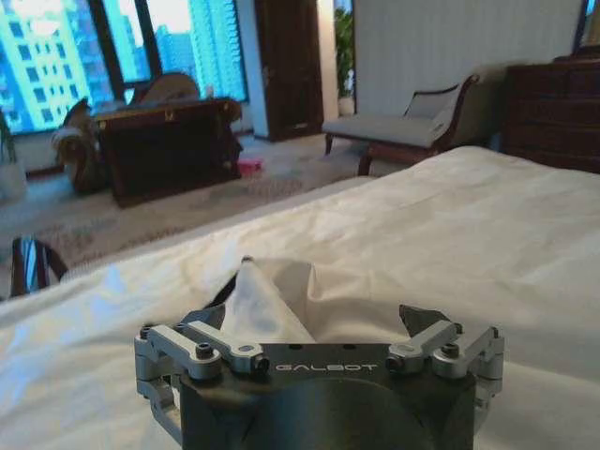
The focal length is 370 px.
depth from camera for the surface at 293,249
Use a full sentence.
The scene depth at the surface at 293,249 is 0.8 meters.

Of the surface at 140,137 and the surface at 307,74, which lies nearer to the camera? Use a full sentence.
Checking the surface at 140,137 against the surface at 307,74, the one with less depth is the surface at 140,137.

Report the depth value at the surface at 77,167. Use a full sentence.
The surface at 77,167 sits 3.5 meters from the camera.

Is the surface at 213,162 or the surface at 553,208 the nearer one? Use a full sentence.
When the surface at 213,162 and the surface at 553,208 are compared by distance to the camera, the closer is the surface at 553,208.

